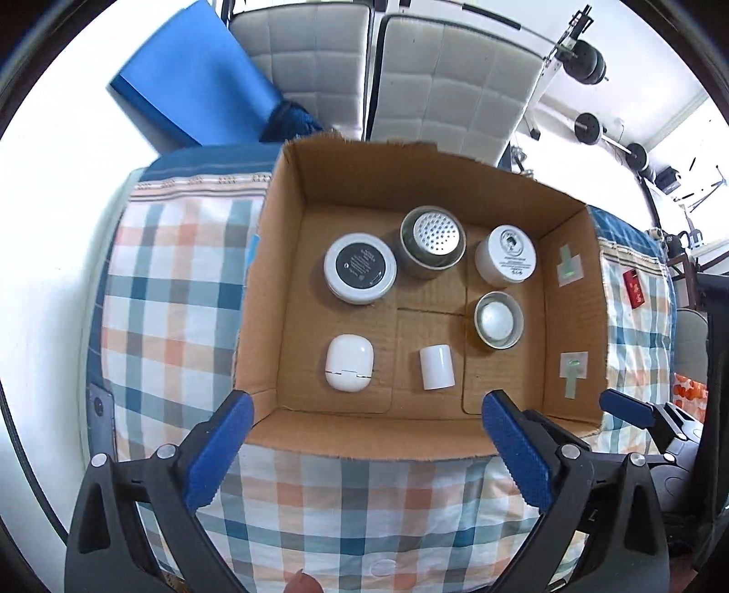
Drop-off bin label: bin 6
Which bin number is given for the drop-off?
The drop-off is bin 6.

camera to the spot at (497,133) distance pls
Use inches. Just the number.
23.0

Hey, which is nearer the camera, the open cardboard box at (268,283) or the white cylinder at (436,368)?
open cardboard box

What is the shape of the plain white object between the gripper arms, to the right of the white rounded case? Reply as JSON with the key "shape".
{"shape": "cylinder"}

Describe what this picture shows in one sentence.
A cardboard box holding several small white and metallic containers sits on a checked cloth between two gripper arms with blue pads, with grey padded seating and weights in the background.

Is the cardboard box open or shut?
The cardboard box is open.

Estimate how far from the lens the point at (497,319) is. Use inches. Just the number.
11.0

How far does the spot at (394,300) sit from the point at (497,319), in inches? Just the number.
4.6

